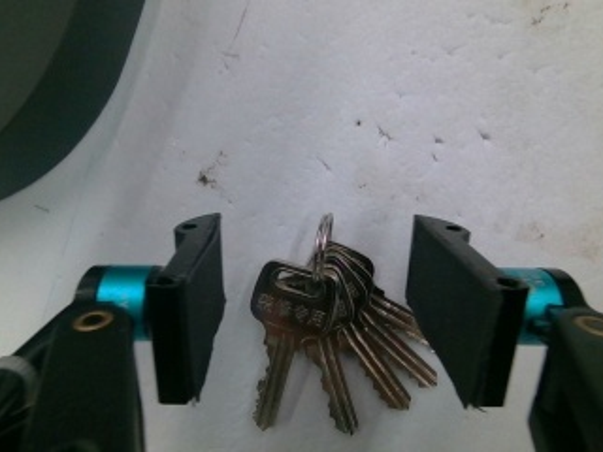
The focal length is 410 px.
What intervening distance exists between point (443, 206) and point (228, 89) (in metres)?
0.078

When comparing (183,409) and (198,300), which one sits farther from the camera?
(183,409)

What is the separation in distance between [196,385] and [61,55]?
95 mm

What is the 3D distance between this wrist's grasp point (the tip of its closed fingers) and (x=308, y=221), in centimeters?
1.9

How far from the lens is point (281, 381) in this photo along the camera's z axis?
5.00 inches

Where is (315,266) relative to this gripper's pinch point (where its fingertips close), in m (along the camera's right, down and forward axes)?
(0.001, 0.005, 0.011)

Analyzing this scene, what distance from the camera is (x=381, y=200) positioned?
0.427ft

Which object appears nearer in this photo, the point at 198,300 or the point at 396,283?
the point at 198,300

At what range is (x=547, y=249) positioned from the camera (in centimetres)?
12.9

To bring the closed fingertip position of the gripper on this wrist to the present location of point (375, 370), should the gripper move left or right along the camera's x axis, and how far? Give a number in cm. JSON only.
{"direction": "right", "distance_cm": 2.0}

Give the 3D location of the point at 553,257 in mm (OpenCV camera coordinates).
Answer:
(76, 9, 128)

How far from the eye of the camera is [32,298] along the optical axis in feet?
0.429

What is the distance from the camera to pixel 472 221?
129 millimetres

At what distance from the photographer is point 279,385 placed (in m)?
0.127

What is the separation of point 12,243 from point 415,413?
0.467ft

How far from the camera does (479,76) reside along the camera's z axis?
13.1 cm

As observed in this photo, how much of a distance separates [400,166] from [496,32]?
52mm

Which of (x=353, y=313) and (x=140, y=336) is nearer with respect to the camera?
(x=140, y=336)

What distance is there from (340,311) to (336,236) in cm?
2.3

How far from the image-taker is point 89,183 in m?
0.132

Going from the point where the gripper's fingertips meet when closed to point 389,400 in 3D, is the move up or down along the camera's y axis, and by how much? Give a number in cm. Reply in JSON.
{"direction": "down", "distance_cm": 4.6}

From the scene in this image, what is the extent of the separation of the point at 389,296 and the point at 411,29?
85 millimetres

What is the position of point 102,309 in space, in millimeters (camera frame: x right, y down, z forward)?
(-33, 14, 65)

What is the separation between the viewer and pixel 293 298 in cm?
12.2

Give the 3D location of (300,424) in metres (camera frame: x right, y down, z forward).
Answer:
(0.000, 0.062, 0.128)
